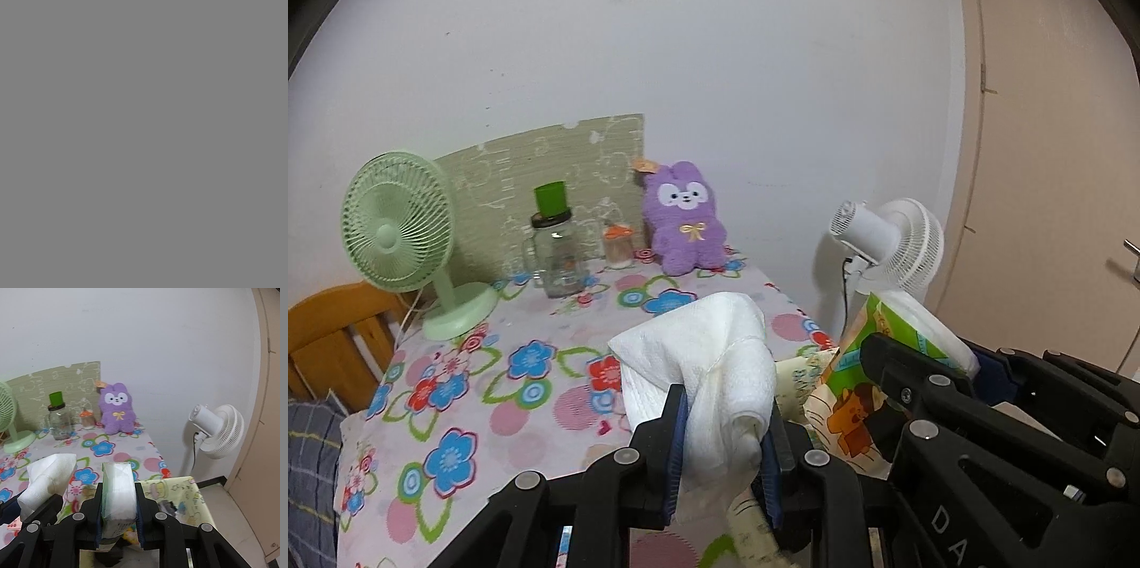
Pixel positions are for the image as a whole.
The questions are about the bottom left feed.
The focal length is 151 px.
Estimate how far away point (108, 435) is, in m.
0.582
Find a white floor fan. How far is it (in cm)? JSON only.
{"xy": [215, 431], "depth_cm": 59.3}
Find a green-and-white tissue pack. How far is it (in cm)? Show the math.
Pixel: (119, 492)
Endpoints: (101, 506), (136, 508)
Size in pixels = √((136 − 101)² + (508 − 506)²) = 35 px
Actual size ≈ 2.2 cm
Depth = focal length × actual size ÷ size in pixels = 151 × 2.2 ÷ 35 = 9.5 cm
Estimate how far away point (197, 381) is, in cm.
64.4
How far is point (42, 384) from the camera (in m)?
0.566
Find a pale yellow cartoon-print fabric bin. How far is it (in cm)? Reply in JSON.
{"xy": [188, 495], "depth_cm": 24.0}
